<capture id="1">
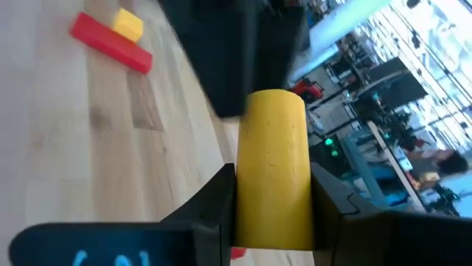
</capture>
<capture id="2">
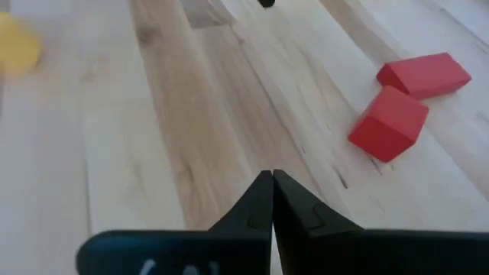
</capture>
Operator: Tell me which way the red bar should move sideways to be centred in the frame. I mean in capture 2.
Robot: left
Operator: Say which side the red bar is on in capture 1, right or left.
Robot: left
